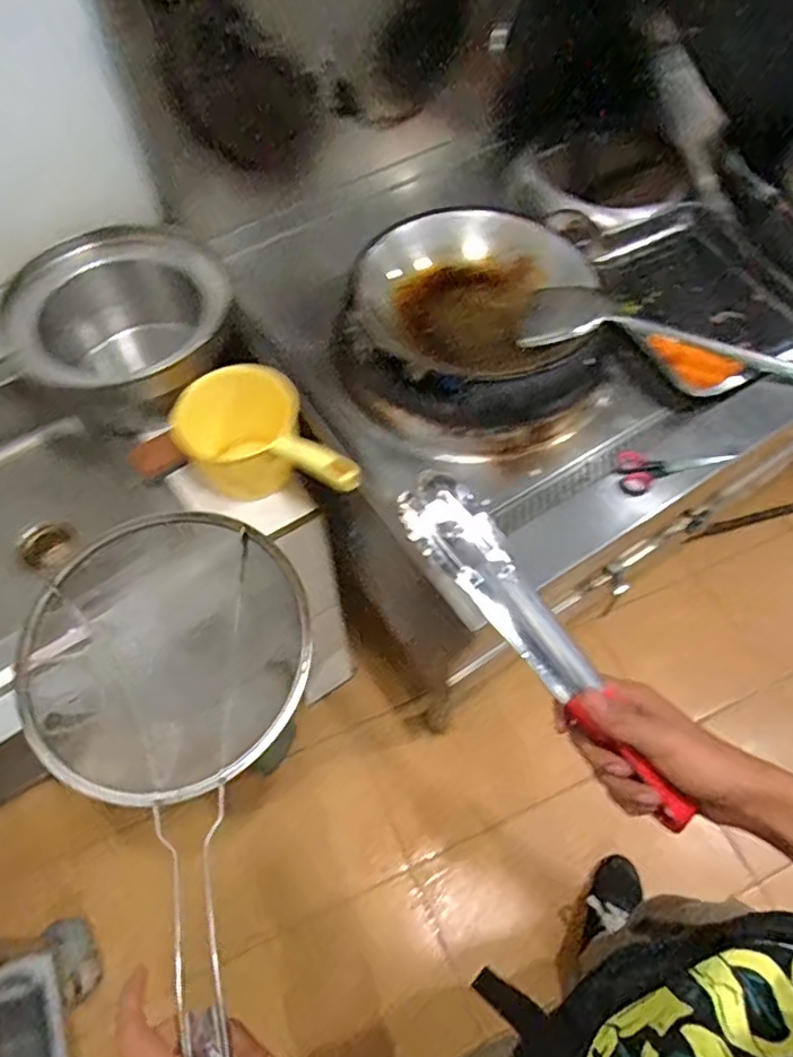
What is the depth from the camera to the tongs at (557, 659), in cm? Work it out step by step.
Edge pixels: (409, 490), (697, 812)
Actual size across the view ≈ 30.2 cm
Apparent size = √((697 − 409)² + (812 − 490)²) = 432 px
Focal length ≈ 680 px
Depth = focal length × actual size ÷ apparent size = 680 × 30.2 ÷ 432 = 47.5 cm
